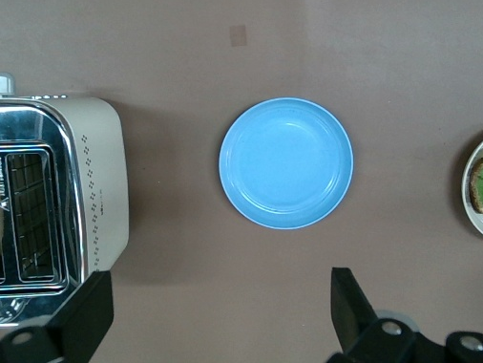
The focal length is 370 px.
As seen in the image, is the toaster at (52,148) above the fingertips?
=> Yes.
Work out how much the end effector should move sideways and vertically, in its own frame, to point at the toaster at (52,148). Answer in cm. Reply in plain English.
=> The in-plane displacement from the gripper axis to the toaster at (52,148) amounts to 18.8cm left and 3.3cm up.
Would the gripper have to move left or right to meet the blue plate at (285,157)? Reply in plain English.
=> To bring the tool in line with the blue plate at (285,157), nudge it right.
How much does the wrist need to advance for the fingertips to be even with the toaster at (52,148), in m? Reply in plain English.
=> For the fingertips to be even with the toaster at (52,148), the arm must advance 0.212m.
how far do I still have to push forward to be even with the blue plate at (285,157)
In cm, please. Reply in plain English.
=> The forward offset of the blue plate at (285,157) from the gripper's fingertips along the approach axis is 39.5cm.
